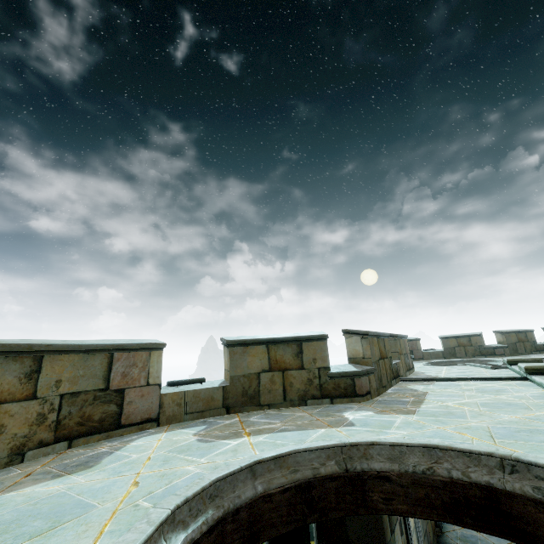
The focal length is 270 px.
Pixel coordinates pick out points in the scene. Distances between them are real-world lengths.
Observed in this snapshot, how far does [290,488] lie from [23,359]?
3696 millimetres

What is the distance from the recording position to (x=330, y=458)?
3.05 m

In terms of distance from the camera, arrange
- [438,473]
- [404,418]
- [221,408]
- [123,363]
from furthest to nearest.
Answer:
[221,408] > [123,363] > [404,418] > [438,473]

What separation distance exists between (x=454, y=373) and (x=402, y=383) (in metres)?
3.09

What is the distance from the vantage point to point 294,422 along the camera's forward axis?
14.5 ft

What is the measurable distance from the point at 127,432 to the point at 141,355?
3.91 ft

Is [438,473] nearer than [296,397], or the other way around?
[438,473]

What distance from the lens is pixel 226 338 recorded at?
19.6 feet

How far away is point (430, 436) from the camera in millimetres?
3316

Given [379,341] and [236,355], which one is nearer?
[236,355]

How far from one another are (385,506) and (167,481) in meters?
2.26

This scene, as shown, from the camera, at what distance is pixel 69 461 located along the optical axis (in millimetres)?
3311

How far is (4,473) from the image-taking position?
3068mm

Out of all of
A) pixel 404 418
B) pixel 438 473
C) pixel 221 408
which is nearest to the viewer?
pixel 438 473

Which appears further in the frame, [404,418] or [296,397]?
[296,397]

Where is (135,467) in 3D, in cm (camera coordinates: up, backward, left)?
(-214, -297, 149)

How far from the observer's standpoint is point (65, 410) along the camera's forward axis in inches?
153

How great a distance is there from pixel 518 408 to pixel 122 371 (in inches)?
254

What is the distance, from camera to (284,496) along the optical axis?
2.77 meters

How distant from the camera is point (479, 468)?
260 cm

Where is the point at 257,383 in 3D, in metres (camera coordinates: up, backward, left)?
(-2.34, -5.69, 0.31)

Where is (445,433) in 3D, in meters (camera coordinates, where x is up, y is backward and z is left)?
(-2.01, -3.37, -2.15)

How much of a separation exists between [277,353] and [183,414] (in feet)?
7.13
